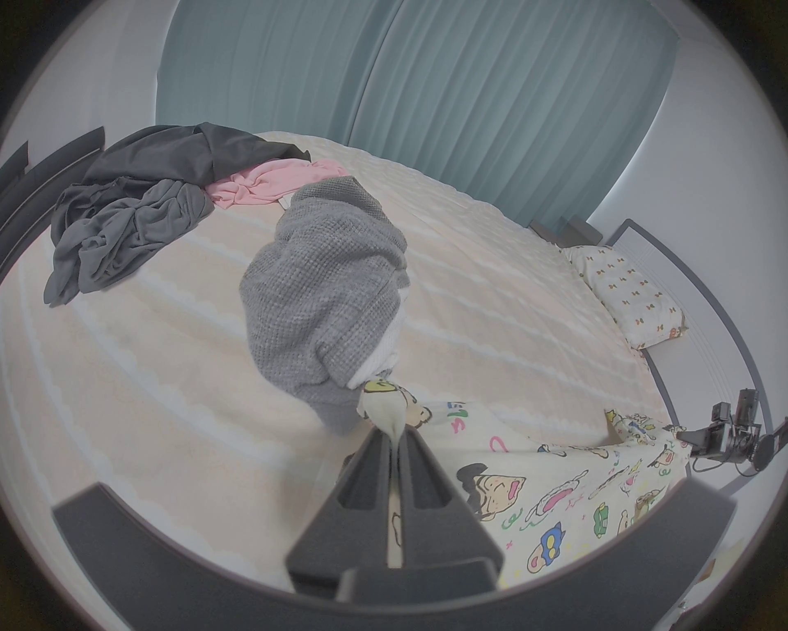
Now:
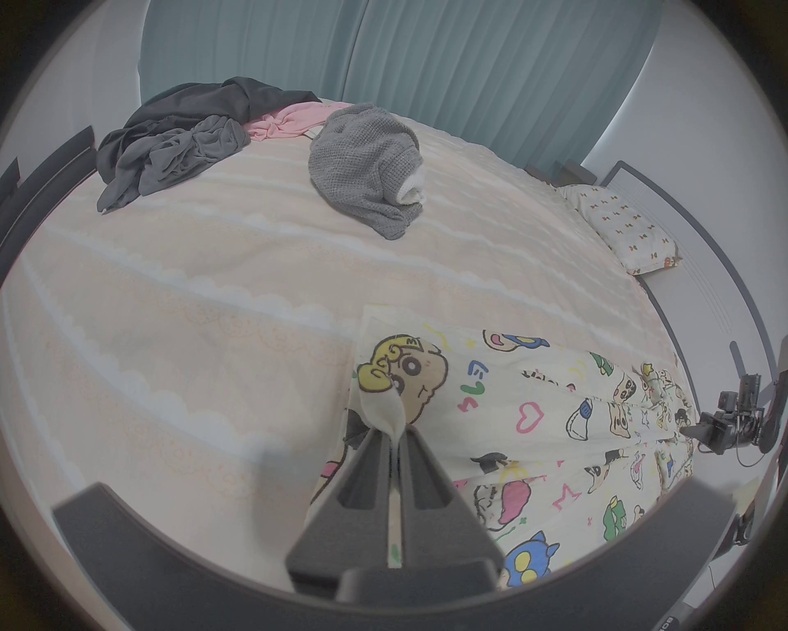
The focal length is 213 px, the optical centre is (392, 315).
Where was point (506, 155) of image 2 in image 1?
[511, 210]
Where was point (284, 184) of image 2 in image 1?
[216, 315]
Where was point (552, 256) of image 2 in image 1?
[556, 388]
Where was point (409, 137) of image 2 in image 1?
[382, 261]
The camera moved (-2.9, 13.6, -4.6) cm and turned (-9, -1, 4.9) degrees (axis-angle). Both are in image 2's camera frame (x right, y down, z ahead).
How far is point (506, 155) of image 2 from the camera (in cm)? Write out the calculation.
In image 1: (511, 210)
Lens distortion: too large to triangulate
Depth ≈ 112.7 cm
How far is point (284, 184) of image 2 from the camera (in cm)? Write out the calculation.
In image 1: (216, 315)
Lens distortion: too large to triangulate
Depth ≈ 20.0 cm
